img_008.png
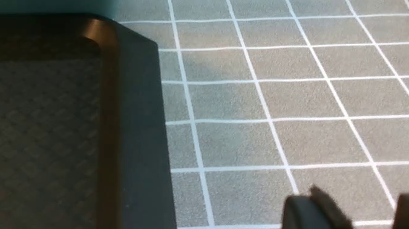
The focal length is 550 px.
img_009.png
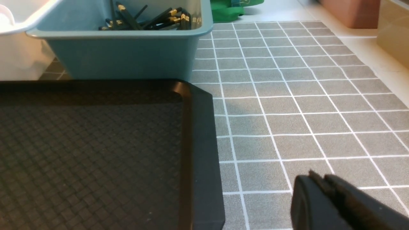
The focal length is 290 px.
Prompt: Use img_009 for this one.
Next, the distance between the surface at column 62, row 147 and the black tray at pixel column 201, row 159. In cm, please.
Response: around 17.0 cm

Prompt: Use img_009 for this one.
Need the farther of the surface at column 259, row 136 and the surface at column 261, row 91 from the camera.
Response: the surface at column 261, row 91

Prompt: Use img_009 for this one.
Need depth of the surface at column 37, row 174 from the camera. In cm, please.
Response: around 30.3 cm

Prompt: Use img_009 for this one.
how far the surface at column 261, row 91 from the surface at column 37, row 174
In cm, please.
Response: around 30.7 cm

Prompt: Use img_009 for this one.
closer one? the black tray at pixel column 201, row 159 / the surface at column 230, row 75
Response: the black tray at pixel column 201, row 159

